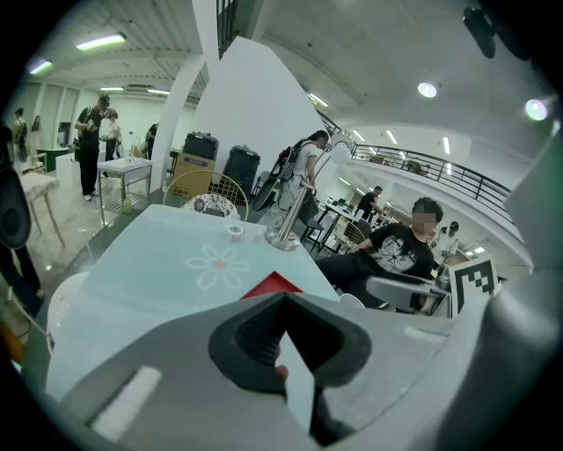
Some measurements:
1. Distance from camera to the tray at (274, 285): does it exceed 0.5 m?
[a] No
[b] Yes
[a] No
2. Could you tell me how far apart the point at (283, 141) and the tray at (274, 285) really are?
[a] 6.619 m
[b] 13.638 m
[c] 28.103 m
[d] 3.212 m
[d] 3.212 m
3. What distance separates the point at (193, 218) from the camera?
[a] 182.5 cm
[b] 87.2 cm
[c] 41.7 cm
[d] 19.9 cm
[c] 41.7 cm
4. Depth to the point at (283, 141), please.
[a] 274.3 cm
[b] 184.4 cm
[a] 274.3 cm
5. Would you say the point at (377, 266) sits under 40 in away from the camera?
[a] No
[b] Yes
[b] Yes
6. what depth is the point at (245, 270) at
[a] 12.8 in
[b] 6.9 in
[a] 12.8 in
